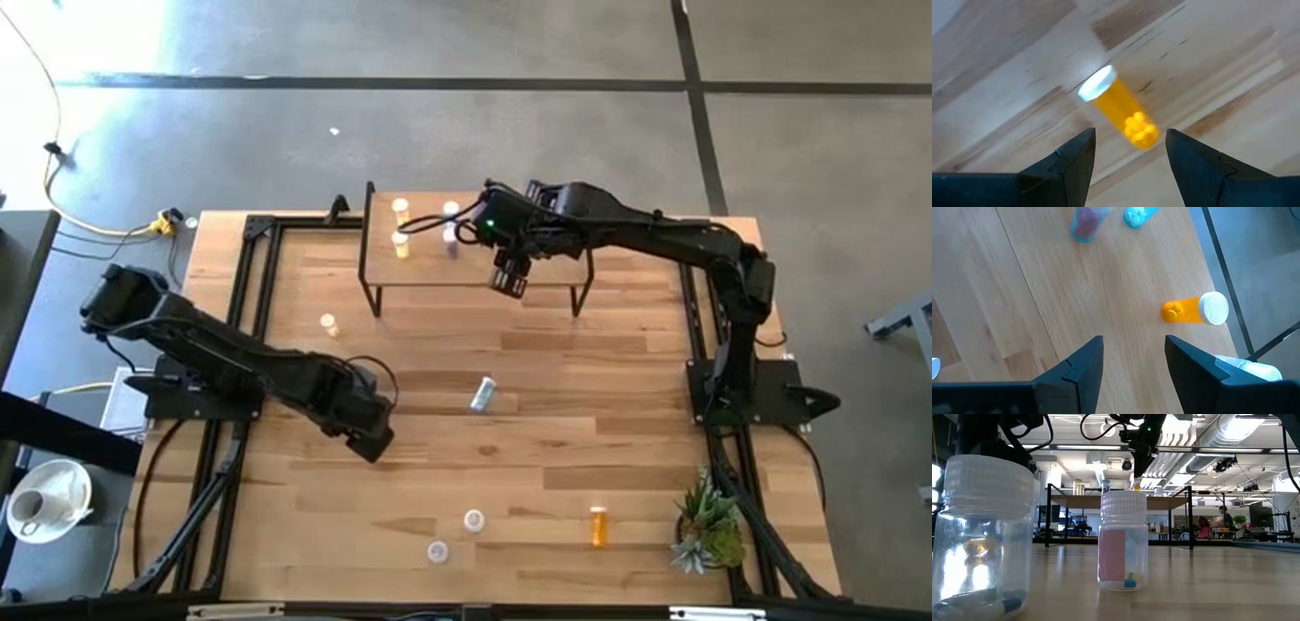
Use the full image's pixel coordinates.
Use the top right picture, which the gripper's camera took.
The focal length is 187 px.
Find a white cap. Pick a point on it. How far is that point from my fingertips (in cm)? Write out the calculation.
Where the fingertips would meet: at (1134, 137), depth ≈ 11.0 cm
White cap: at (1098, 83), depth ≈ 12.6 cm
Forward = object depth − fingertip depth = 12.6 − 11.0 = 1.6 cm
Right of the fingertips ≈ -2.3 cm
Down from the fingertips ≈ -3.3 cm
Total distance = √(forward² + right² + down²) = √(1.6² + (-2.3)² + (-3.3)²) = 4.3 cm
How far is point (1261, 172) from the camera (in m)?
0.061
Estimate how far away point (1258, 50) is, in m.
0.141
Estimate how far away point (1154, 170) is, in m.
0.172
